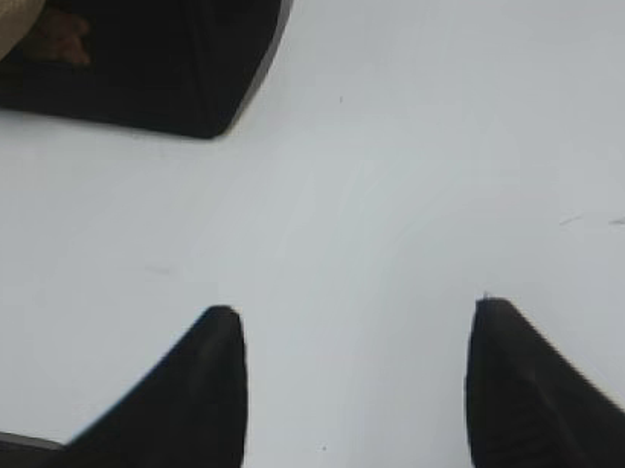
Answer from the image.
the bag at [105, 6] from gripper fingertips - 0.30 meters
